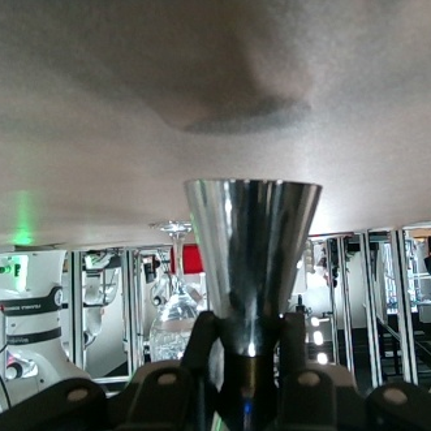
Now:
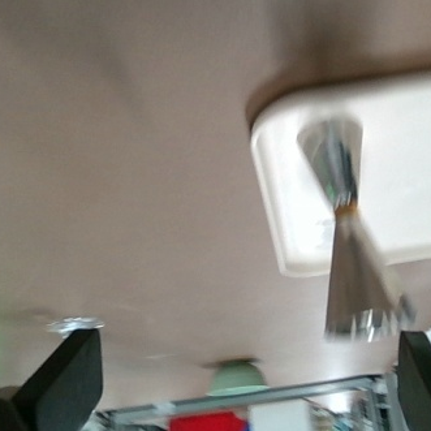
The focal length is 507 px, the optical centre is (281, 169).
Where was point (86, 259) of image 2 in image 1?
hidden
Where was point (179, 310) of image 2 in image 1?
hidden
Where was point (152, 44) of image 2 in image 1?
out of view
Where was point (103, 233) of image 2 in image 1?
hidden
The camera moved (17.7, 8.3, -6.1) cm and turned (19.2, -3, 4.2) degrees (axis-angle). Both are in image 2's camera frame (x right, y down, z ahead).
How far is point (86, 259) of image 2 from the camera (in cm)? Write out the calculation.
In image 1: hidden, so can't triangulate
Estimated depth ≈ 44.1 cm
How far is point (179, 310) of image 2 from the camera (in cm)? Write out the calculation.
In image 1: hidden, so can't triangulate
Estimated depth ≈ 64.0 cm
